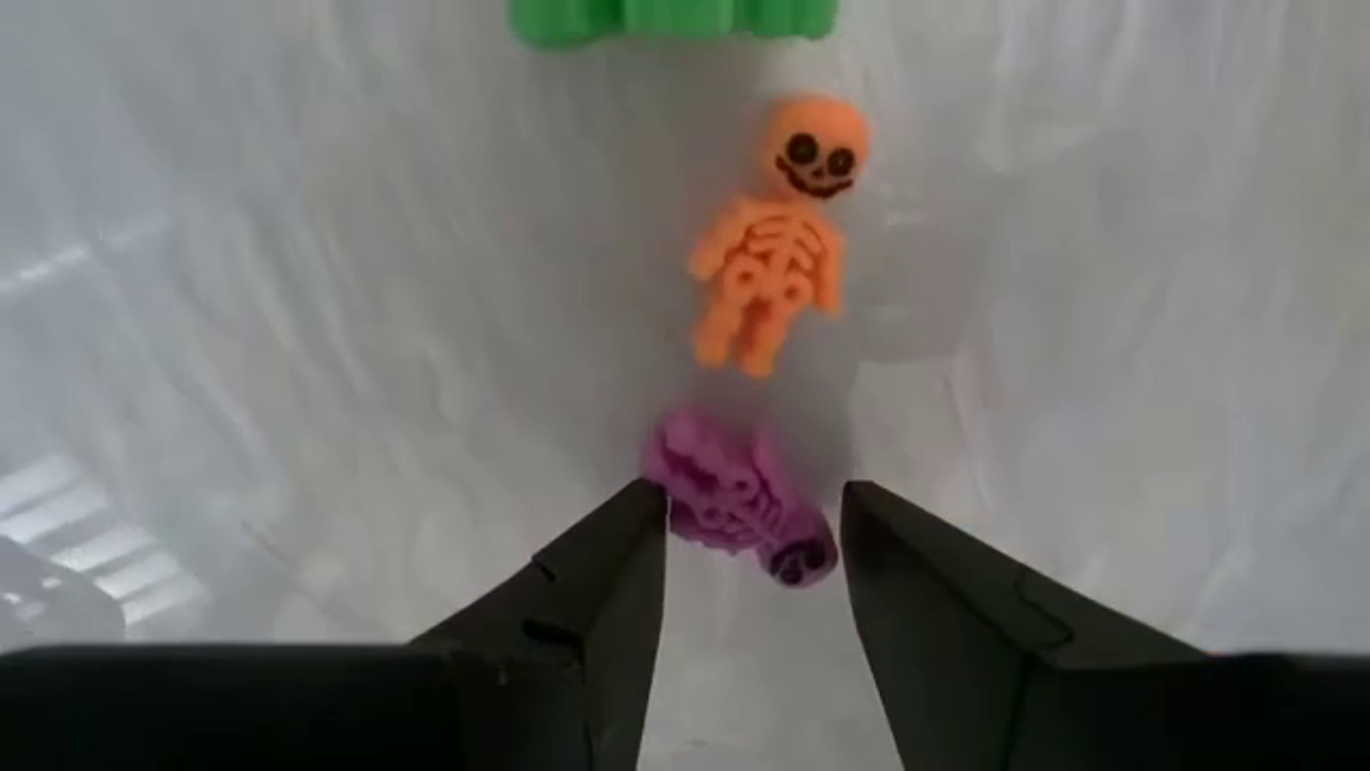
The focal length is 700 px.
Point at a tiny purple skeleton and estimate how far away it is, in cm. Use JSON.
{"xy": [739, 497], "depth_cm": 9.8}
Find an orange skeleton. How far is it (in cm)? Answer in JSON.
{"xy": [775, 232], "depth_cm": 8.3}
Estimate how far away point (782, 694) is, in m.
0.122
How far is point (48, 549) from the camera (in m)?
0.094
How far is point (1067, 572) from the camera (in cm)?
11.7
